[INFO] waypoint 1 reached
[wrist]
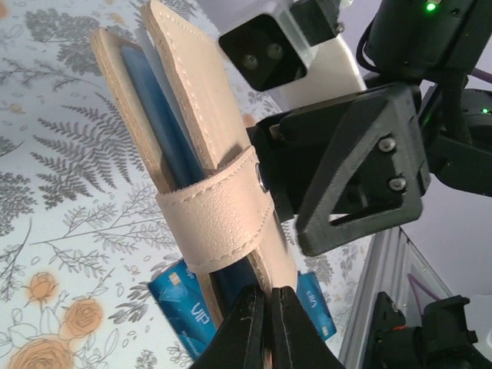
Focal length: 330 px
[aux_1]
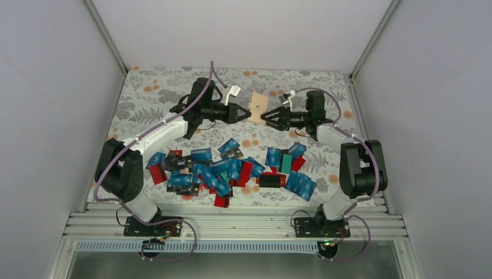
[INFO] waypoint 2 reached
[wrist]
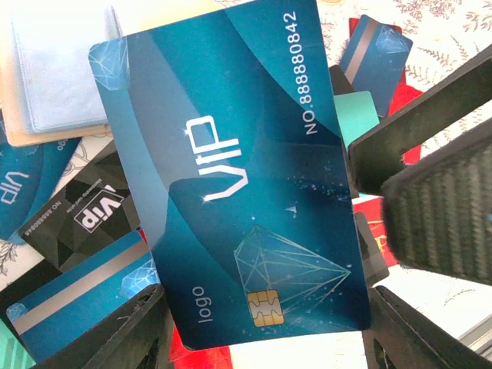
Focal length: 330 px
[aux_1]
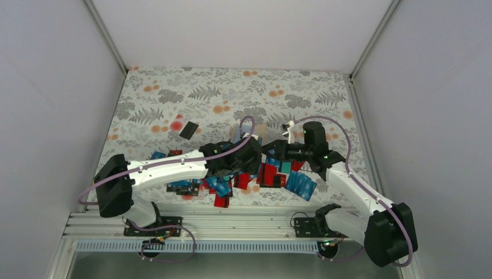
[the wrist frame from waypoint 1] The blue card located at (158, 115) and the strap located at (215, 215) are 30 mm apart.
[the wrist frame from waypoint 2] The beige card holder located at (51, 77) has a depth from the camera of 224 mm.
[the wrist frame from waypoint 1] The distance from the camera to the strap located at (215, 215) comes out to 80 mm.
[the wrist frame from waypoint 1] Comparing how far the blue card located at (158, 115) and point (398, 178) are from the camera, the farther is point (398, 178).
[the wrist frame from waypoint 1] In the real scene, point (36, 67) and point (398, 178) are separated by 351 mm, point to point.
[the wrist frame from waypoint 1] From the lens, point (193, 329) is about 320 mm away.
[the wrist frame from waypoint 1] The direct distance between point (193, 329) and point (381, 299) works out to 350 mm.
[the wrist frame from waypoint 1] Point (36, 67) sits 336 mm from the camera.
